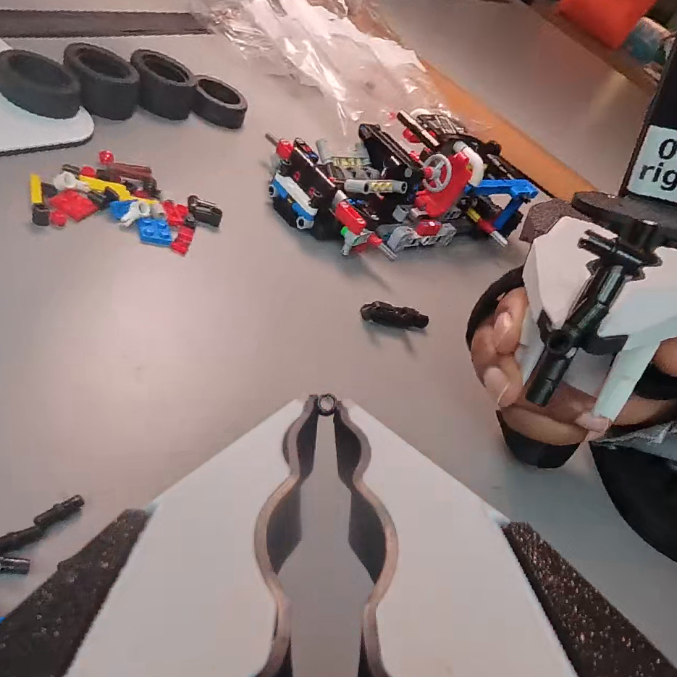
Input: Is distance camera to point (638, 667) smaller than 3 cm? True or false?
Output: false
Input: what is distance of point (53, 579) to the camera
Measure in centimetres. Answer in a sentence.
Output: Point (53, 579) appears at a camera distance of 7.7 cm.
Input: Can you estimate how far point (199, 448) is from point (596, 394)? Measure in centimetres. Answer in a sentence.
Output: The actual distance between point (596, 394) and point (199, 448) is close to 17.6 cm.
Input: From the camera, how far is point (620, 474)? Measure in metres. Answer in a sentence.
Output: Relative to the camera, point (620, 474) sits at a depth of 0.339 m.
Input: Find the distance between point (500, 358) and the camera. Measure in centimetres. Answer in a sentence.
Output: The depth of point (500, 358) is 25.3 cm.
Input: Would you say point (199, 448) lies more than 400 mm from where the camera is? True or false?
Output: false
